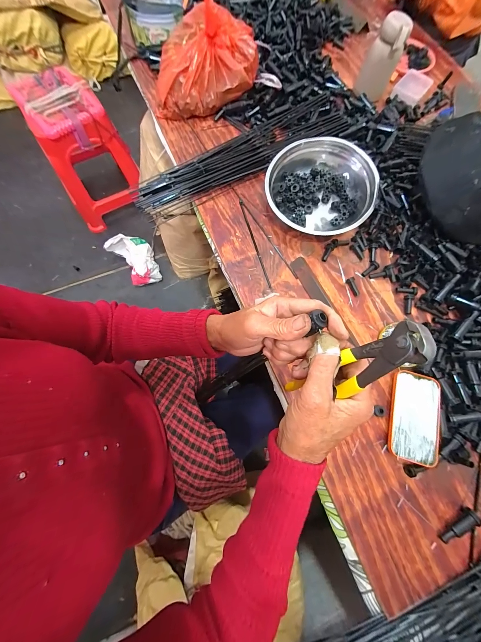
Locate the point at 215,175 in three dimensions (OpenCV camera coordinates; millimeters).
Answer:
(-56, -331, 553)

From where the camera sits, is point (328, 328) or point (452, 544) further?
point (452, 544)

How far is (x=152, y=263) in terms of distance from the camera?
125.0 centimetres

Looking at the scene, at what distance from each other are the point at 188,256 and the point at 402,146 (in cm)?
87.6

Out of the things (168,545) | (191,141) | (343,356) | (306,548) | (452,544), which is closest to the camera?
(343,356)

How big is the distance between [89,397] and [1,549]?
0.422 feet

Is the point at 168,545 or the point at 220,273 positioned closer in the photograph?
the point at 168,545

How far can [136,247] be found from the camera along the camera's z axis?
1.235 metres

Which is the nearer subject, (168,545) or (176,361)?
(176,361)

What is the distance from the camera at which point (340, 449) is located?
411 mm

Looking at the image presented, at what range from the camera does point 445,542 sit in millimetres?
374

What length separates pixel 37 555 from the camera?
6.34 inches

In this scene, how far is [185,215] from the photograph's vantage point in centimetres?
95.9

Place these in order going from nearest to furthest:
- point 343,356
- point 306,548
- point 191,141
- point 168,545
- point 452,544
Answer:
point 343,356 → point 452,544 → point 191,141 → point 168,545 → point 306,548

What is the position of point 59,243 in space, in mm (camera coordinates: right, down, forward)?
(-977, -420, 1312)

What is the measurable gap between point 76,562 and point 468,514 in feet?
1.747

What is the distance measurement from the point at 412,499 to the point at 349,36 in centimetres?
123.6

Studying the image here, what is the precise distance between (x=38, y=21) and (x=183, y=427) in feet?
7.856

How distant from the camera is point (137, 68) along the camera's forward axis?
71.1 centimetres

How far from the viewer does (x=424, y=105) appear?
670 millimetres

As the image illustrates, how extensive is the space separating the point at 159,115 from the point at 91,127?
23.83 inches

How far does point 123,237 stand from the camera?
1225 millimetres

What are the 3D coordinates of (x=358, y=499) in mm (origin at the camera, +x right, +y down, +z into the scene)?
(190, 287, 391)
